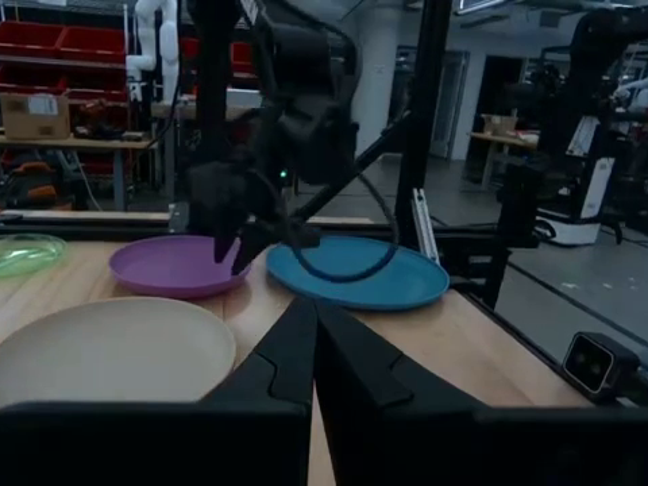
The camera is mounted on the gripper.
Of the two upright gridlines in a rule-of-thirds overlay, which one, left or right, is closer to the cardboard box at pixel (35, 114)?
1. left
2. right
1
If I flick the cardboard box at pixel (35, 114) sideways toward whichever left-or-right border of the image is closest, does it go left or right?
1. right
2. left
2
